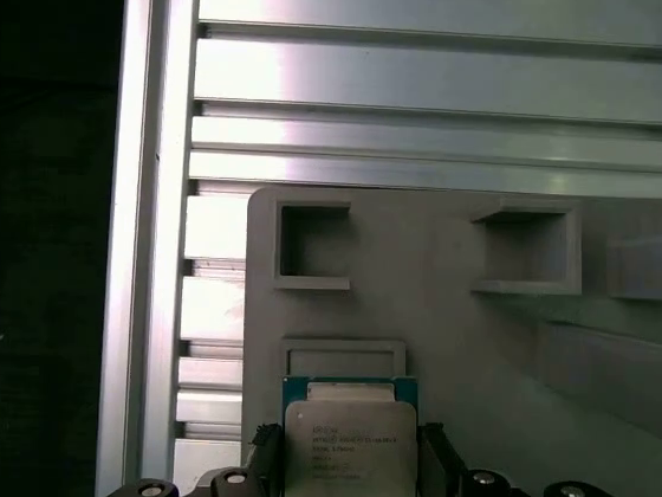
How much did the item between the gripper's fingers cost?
The photo can't show its price.
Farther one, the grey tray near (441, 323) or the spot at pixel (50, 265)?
The spot at pixel (50, 265)
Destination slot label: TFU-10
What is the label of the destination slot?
The destination slot is labelled TFU-10.
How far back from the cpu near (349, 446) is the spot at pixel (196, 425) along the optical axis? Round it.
8 centimeters
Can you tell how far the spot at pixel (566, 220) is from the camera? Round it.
19 centimeters
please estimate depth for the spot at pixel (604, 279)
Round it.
23 centimeters
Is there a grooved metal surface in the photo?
Yes, there is.
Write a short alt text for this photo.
A robot gripper holds a computer processor over a grey fixture on a ridged metal surface.
